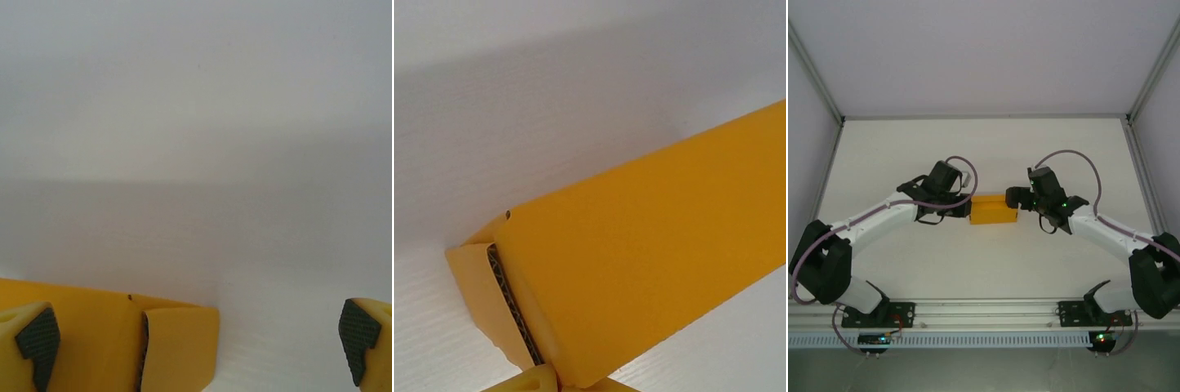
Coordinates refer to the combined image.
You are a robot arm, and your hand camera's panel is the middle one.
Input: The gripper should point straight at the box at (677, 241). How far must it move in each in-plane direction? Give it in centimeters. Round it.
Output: right: 3, up: 3
